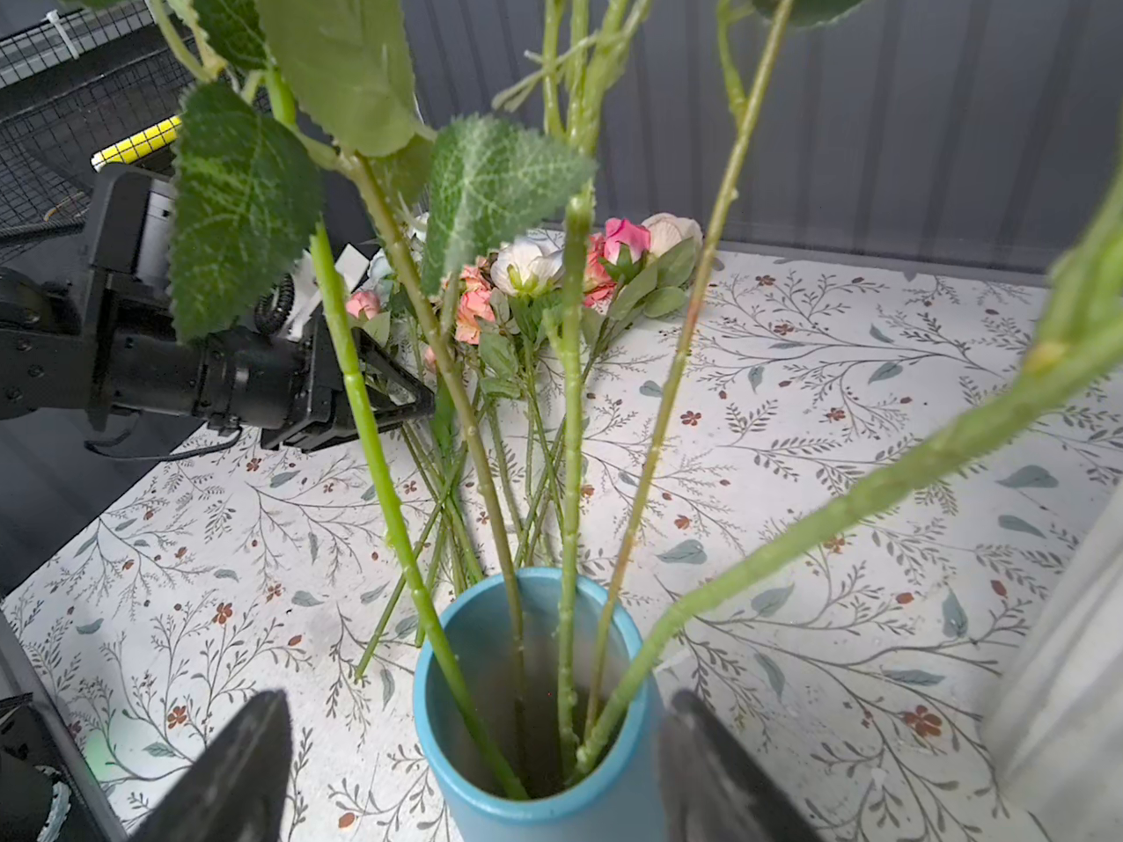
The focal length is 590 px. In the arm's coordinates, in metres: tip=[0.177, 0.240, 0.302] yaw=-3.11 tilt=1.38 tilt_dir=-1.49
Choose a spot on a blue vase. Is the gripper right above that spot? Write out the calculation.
Blue vase: pixel (554, 832)
Where the gripper would land: below the image
Offset right in the image ~ -0.002 m
Offset up in the image ~ 0.010 m
Image right, in the arm's axes = (cos(yaw), sin(yaw)) = (cos(-3.11), sin(-3.11)) = (-1.000, -0.032)
Image up, in the arm's axes = (-sin(yaw), cos(yaw)) = (0.032, -1.000)
Move = offset right * image right + offset up * image up = -0.002 * (-1.000, -0.032) + 0.010 * (0.032, -1.000) = (0.002, -0.010) m
New position = tip + move = (0.177, 0.240) + (0.002, -0.010) = (0.179, 0.230) m
Distance to move = sqrt(0.002**2 + (-0.010)**2) = 0.010 m
Lined up (within 0.02 m)? 0.010 < 0.02, so yes
